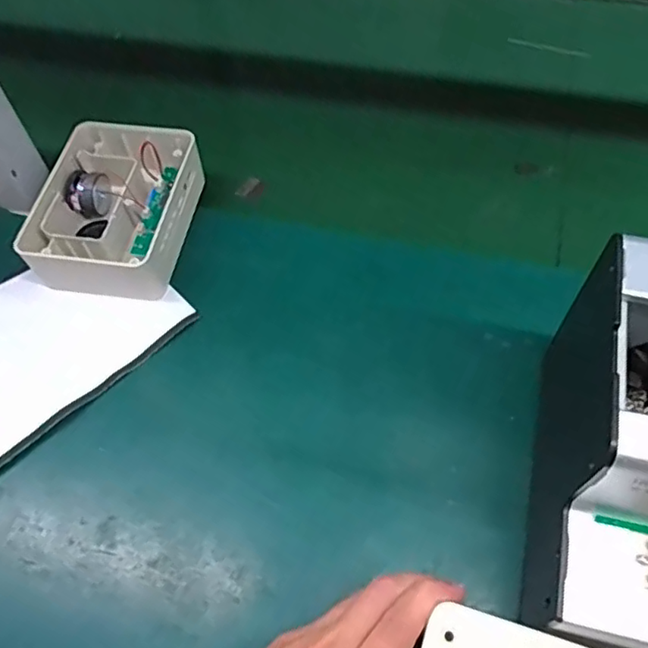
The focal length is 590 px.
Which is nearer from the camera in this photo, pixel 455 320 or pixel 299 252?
pixel 455 320

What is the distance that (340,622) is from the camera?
0.298m

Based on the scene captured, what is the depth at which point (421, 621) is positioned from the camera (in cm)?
29.2

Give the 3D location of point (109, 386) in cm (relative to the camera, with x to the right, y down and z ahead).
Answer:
(-15.5, 4.6, 43.2)

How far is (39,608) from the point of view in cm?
36.0

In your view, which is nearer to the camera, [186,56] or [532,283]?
[532,283]

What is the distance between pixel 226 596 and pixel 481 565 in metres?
0.155

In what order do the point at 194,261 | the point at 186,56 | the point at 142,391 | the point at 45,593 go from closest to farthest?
the point at 45,593, the point at 142,391, the point at 194,261, the point at 186,56

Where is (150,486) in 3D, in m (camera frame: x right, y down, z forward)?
(-0.115, 0.107, 0.394)

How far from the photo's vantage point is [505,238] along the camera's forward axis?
50.3 cm

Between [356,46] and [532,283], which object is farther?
[356,46]

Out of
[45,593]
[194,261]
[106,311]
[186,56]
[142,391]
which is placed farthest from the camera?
[186,56]

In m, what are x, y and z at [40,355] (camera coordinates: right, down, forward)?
(-0.274, 0.030, 0.579)

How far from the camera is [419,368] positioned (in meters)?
0.425

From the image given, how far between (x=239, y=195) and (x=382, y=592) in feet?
1.185

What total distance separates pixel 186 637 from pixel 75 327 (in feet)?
1.155

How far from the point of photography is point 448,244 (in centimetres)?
50.3

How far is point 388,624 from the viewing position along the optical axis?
28.9 cm

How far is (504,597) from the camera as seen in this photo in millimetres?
349

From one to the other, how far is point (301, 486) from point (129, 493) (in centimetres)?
11.4

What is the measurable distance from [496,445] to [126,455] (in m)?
0.250

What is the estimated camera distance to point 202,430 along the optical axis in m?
0.408

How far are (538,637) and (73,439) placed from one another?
1.029 ft
